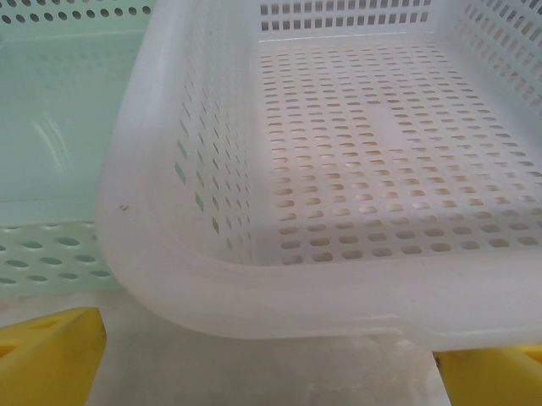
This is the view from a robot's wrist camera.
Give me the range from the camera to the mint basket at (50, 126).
Estimated at 10.3 in.
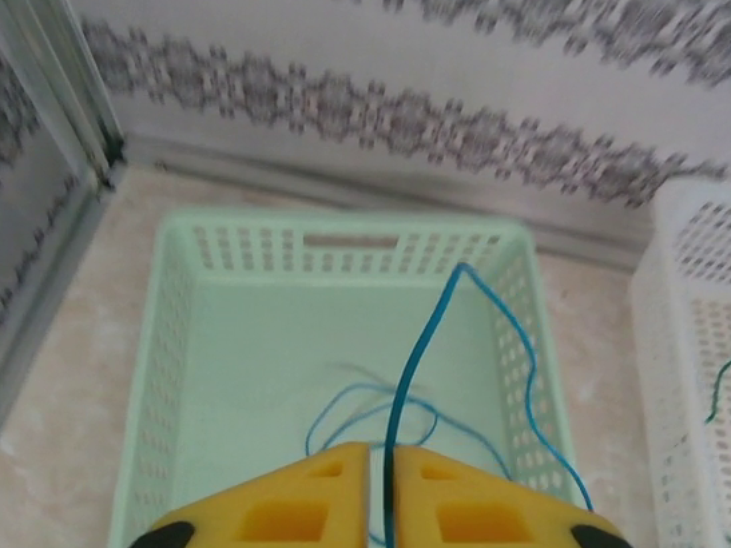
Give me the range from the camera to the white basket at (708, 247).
Estimated at 16.7 in.
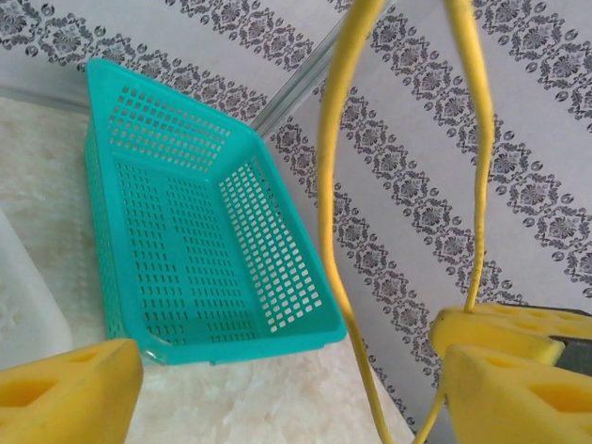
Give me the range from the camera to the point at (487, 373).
Estimated at 3.0 in.
